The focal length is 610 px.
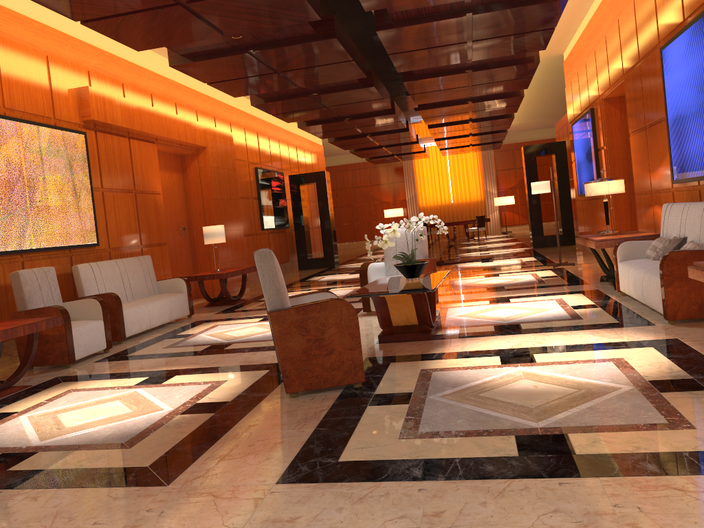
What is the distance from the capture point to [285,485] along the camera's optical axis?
2.58m

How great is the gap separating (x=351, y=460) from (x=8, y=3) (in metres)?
6.57

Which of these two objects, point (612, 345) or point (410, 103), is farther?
point (410, 103)

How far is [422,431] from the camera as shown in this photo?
120 inches

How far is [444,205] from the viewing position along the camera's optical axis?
26.5m

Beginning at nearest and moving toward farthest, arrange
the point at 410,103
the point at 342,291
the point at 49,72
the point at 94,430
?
the point at 94,430
the point at 49,72
the point at 342,291
the point at 410,103

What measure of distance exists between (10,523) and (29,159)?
512cm

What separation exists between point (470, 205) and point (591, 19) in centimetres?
1647

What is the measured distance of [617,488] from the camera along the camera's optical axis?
2.24m

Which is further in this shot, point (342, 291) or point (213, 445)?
point (342, 291)

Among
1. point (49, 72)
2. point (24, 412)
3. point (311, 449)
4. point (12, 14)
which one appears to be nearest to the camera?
point (311, 449)

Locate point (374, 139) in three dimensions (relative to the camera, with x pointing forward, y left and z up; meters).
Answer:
(16.63, -0.61, 2.72)

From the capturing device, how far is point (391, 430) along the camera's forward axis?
10.2 feet

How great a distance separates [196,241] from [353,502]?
9.31m

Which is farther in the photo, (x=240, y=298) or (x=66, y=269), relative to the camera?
(x=240, y=298)

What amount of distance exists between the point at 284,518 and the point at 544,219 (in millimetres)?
24974

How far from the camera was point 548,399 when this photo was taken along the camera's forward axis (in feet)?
11.0

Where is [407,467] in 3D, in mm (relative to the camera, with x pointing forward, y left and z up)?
(2629, -239, -985)

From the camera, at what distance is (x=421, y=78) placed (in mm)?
9911

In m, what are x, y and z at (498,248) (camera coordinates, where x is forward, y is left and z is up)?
(16.27, -3.90, -0.24)

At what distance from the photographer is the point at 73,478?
9.59 feet

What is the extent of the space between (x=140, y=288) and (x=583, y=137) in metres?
8.09

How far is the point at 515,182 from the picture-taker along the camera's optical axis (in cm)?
2589
